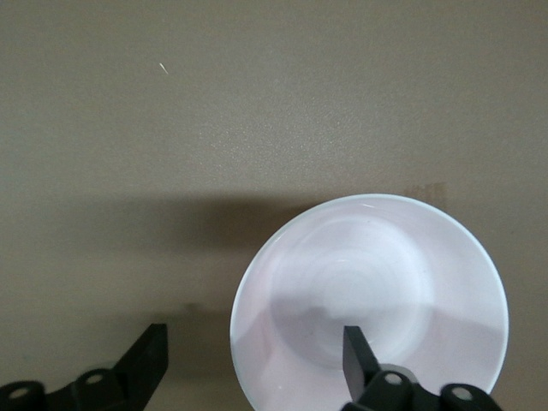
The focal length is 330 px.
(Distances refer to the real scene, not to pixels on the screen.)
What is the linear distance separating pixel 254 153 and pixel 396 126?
78mm

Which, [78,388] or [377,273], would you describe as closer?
[78,388]

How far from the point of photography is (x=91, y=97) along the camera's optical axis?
172 millimetres

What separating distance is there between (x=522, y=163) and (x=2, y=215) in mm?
285

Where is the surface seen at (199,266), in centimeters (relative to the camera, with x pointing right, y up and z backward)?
(-4.2, -3.1, -18.2)

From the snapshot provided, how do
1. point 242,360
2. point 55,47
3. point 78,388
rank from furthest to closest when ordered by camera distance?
point 55,47, point 242,360, point 78,388

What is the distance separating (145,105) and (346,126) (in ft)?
0.35

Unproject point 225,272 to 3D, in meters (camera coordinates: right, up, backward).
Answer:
(-0.028, -0.035, -0.183)

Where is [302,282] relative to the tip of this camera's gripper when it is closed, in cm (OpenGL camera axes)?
(2.5, 2.2, -1.8)

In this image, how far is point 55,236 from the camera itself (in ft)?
0.58

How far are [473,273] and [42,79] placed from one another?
234 millimetres

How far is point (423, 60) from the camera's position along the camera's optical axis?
0.17 metres

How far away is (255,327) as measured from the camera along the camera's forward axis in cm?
16.5

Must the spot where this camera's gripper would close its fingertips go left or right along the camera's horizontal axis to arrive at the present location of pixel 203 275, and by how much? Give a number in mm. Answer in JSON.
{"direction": "left", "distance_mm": 30}

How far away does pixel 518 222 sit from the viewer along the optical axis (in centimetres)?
18.5

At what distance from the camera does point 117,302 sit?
0.18m

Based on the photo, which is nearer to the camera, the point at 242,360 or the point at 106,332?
the point at 242,360

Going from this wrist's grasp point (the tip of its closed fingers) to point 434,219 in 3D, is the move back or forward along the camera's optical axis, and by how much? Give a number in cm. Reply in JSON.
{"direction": "back", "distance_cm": 1.9}

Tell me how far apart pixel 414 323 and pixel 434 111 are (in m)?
0.12

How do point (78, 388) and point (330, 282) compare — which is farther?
point (330, 282)

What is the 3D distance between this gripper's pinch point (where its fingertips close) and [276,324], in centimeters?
2.2

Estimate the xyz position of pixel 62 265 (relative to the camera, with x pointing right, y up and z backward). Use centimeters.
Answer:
(-11.7, -3.1, -18.0)

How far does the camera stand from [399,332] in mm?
187

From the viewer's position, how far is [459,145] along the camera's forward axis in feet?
0.59

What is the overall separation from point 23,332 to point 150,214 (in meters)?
0.10

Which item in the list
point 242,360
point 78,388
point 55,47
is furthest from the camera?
point 55,47

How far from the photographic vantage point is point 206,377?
0.19 metres
